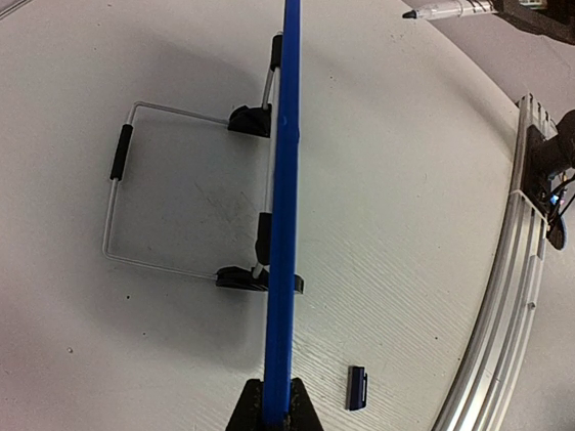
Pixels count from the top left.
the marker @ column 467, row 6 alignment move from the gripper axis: 9.8 centimetres to the right, then 12.3 centimetres up
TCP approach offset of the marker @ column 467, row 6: 11.1 centimetres
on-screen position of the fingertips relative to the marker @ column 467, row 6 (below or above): below
